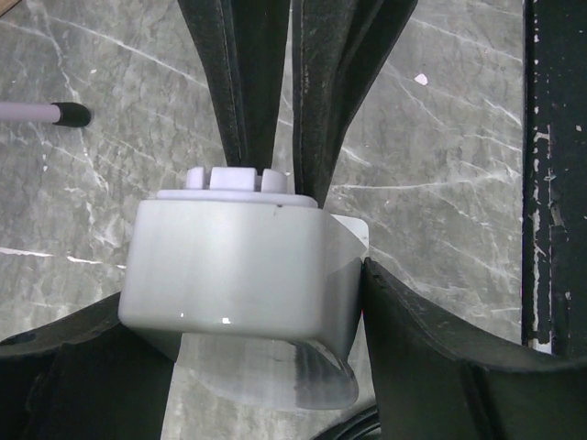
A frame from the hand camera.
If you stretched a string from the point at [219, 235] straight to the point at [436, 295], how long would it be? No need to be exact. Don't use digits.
twenty-two centimetres
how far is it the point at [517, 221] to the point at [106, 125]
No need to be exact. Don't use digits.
thirty-two centimetres
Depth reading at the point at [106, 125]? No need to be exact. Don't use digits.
thirty-two centimetres
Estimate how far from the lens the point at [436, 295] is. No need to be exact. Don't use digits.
twenty-six centimetres
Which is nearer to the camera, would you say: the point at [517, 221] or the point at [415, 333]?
the point at [415, 333]
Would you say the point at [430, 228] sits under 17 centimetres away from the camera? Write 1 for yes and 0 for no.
0
